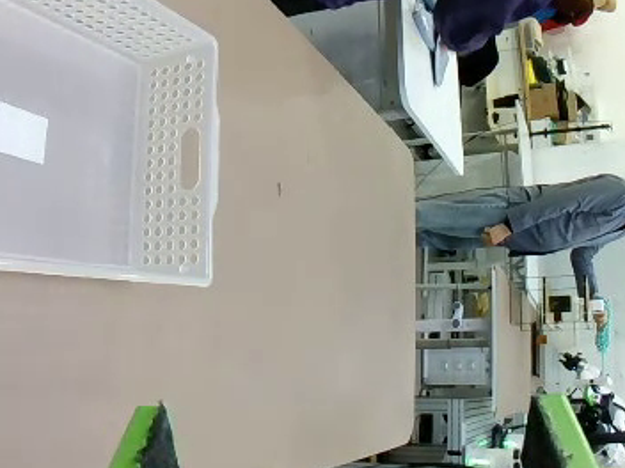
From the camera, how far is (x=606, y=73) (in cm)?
378.1

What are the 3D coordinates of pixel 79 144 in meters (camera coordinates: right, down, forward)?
(-0.183, -0.069, 0.479)

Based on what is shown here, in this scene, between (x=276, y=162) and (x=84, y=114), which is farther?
(x=276, y=162)

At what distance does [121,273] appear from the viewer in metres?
0.442

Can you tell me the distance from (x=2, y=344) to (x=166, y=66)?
27.6 cm

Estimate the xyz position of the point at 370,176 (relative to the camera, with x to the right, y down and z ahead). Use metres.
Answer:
(0.095, -0.095, 1.061)

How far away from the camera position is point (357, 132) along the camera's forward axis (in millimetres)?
1017

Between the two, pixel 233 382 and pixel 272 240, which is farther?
pixel 272 240

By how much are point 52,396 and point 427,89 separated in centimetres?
130.3

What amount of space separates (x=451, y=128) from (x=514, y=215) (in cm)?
65.5

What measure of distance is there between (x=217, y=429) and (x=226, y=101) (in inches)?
13.50

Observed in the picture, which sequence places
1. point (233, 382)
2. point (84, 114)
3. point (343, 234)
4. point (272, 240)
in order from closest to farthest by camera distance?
point (84, 114), point (233, 382), point (272, 240), point (343, 234)

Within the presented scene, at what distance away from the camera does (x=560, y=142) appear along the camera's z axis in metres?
3.861

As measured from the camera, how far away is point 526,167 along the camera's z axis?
3.675 metres

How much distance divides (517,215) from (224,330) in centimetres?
180.6

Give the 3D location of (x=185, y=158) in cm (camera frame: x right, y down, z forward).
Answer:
(-10.5, -6.2, 52.3)

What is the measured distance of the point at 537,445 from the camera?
0.449ft

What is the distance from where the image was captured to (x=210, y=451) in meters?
0.606

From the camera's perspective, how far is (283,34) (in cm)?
80.8

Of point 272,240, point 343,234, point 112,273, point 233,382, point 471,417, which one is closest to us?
point 112,273

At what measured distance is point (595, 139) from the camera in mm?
3734

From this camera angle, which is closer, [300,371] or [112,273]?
[112,273]

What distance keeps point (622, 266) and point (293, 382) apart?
425.7 centimetres
